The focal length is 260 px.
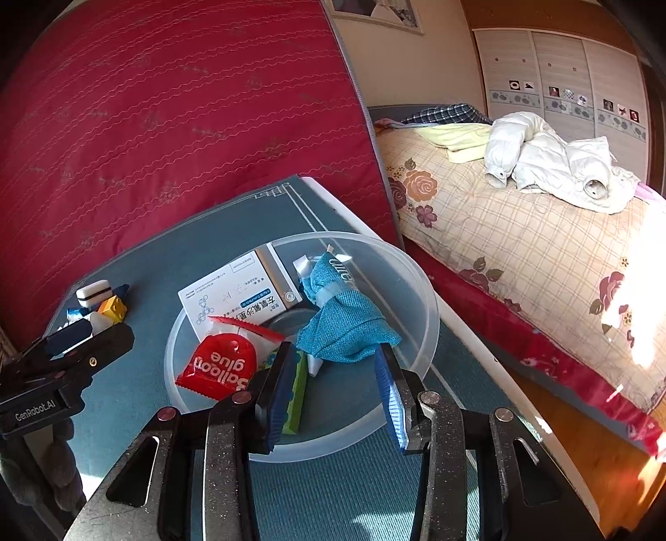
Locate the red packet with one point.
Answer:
(221, 366)

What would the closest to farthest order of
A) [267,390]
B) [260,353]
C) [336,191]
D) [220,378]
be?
1. [267,390]
2. [220,378]
3. [260,353]
4. [336,191]

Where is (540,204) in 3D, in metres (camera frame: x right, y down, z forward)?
(0.631, -0.241, 0.567)

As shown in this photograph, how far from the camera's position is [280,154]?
626 millimetres

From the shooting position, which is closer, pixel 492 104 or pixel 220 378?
pixel 220 378

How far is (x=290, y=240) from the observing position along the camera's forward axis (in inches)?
10.65

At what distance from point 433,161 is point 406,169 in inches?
4.28

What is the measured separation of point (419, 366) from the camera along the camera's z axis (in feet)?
0.449

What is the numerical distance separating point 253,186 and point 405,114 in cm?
146.0

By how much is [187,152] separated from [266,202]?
31.7 cm

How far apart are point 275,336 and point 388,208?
69.1 centimetres

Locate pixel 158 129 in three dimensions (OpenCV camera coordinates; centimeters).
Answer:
(-47.5, -41.9, 48.5)

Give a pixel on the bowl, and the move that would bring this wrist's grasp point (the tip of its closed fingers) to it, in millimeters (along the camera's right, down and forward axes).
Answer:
(413, 268), offset (65, -49, 74)

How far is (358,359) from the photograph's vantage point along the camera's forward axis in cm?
17.8

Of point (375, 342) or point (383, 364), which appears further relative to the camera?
point (375, 342)

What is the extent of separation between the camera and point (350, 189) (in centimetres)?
72.2

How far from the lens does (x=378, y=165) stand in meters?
0.731

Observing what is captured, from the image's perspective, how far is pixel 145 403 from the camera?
17.7 centimetres

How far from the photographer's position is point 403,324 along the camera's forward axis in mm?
201
